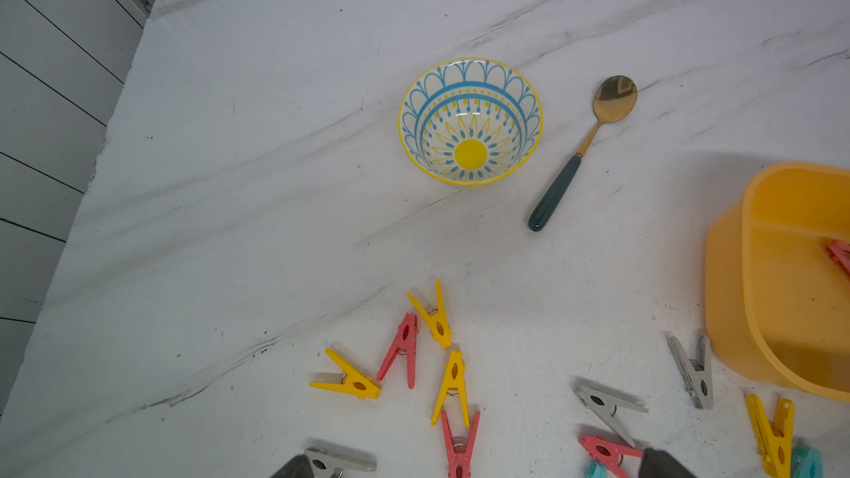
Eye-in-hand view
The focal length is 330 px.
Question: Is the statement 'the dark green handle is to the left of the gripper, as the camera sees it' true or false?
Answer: False

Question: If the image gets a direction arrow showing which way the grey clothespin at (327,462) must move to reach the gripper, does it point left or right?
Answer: Right

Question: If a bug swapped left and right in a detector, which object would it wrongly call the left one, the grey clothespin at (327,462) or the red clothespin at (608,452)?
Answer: The red clothespin

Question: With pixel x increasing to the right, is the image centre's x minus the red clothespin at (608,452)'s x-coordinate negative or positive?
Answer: Negative

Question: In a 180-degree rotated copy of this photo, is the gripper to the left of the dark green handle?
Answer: No

